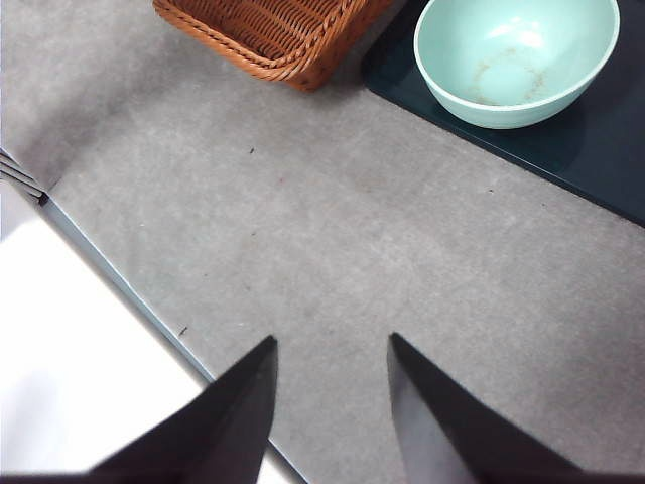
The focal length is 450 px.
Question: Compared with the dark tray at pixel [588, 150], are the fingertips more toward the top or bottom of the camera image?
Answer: bottom

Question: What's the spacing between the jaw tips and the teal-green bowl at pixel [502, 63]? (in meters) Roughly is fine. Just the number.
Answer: 0.30

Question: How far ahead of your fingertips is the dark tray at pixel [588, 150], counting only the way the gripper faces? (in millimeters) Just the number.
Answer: 200

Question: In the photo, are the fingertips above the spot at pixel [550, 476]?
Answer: yes

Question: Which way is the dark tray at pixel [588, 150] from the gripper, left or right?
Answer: right

